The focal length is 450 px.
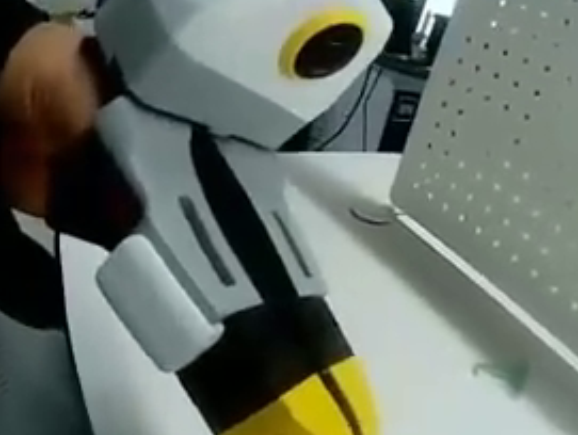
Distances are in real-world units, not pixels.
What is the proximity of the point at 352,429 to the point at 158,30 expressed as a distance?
0.384 feet

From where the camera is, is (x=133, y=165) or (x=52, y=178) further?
(x=52, y=178)

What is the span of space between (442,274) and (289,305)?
345 mm

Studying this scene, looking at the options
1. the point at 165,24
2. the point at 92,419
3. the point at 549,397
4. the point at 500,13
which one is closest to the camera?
the point at 165,24

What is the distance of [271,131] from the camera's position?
15.5 cm

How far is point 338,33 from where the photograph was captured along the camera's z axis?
0.390ft

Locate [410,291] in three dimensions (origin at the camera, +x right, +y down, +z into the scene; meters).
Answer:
(0.112, 0.067, 0.400)

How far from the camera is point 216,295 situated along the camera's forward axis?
99 millimetres

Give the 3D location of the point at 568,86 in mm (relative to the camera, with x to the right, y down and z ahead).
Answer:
(230, -131, 332)

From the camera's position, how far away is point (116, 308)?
0.327ft

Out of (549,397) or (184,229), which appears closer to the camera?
(184,229)

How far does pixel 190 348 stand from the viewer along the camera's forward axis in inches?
3.74

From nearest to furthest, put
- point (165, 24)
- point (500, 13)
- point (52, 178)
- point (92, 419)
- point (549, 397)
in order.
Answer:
point (165, 24) → point (52, 178) → point (92, 419) → point (549, 397) → point (500, 13)

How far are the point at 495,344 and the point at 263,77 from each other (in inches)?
12.81

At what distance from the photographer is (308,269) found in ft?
0.48

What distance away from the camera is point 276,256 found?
0.453 feet

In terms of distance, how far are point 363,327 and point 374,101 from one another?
198.1 centimetres

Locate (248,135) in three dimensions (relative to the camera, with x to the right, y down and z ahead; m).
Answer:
(-0.014, -0.028, 0.151)

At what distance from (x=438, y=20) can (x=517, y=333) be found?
3764 mm

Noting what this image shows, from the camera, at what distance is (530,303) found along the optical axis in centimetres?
37.6

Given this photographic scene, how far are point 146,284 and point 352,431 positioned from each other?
69 mm

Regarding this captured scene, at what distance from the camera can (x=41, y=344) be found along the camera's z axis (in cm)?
28.6

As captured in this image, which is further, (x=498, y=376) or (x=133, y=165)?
(x=498, y=376)
